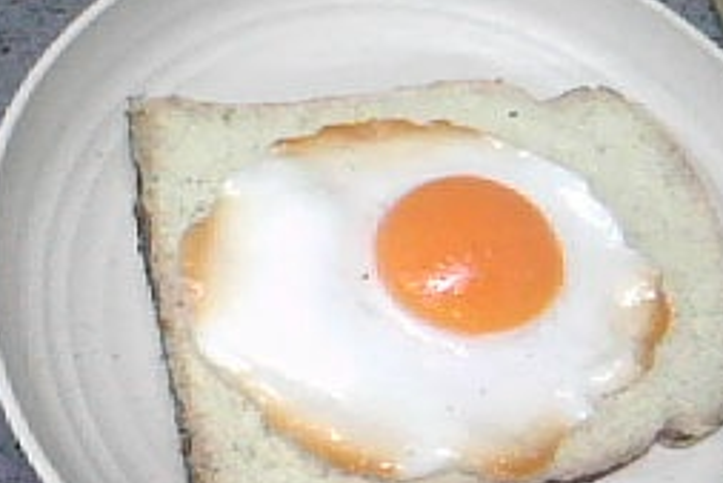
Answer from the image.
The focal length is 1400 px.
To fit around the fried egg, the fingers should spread 9 cm.
